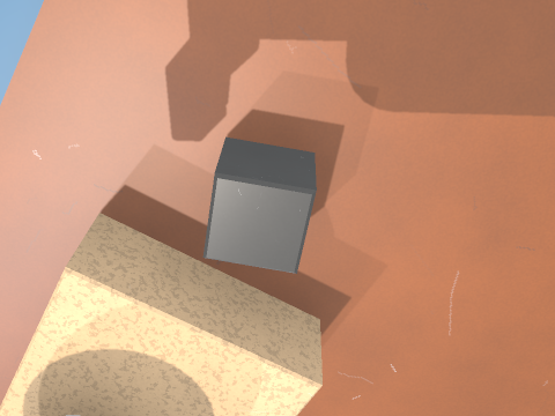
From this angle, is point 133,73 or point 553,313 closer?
point 133,73

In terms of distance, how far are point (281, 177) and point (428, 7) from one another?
56mm

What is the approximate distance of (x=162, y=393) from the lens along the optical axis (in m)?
0.172

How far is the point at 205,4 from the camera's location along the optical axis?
149 mm

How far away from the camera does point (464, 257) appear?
18.2cm

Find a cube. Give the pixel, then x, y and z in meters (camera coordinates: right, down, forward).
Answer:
(260,205), at (-0.004, -0.001, 0.147)

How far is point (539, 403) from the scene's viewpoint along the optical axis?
0.689 feet

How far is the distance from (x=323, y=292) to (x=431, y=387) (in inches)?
2.21

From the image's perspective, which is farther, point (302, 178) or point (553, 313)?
point (553, 313)

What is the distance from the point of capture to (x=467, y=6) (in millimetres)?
147

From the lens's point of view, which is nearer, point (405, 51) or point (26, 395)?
point (405, 51)

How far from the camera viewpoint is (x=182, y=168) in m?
0.171

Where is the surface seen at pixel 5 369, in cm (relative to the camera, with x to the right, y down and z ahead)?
(-10.0, 5.9, 21.3)

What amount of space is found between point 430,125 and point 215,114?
2.33 inches

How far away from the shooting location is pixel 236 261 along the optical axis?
15.6 centimetres

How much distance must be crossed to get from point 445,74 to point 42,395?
148 mm

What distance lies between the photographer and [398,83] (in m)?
0.157

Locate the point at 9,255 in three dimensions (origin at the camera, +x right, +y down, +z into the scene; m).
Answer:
(-0.087, 0.016, 0.189)
